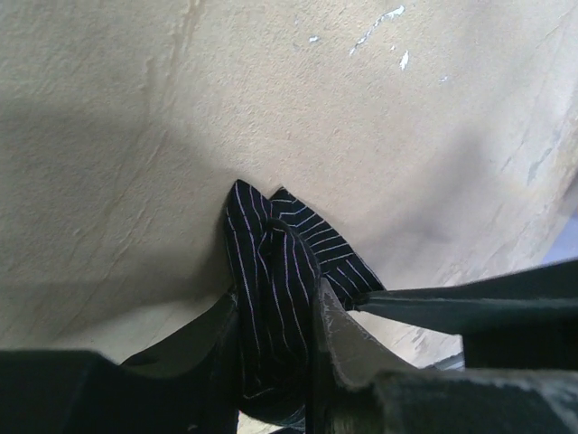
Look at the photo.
<question>Distance from the end of the fingers to the dark striped cloth @ (288, 250), please.</question>
<answer>Roughly 0.016 m.</answer>
